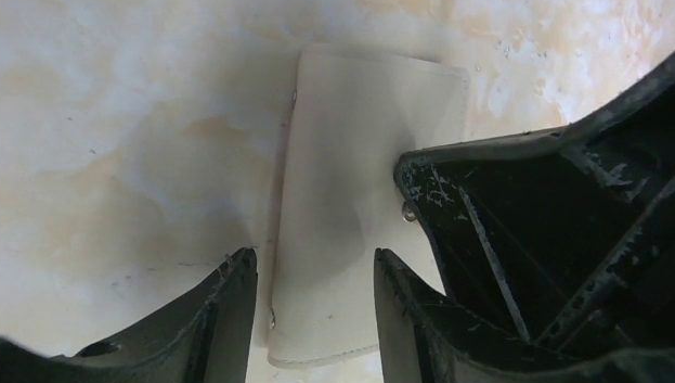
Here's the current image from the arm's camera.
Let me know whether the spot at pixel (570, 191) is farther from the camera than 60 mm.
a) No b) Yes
b
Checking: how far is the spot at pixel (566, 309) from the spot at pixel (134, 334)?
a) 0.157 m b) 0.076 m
b
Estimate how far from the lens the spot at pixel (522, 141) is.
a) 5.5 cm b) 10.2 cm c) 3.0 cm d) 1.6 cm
b
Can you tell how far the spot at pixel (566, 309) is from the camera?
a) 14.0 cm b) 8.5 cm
b
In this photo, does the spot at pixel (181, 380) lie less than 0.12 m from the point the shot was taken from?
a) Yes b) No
a
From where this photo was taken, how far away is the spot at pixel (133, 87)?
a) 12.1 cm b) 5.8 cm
a
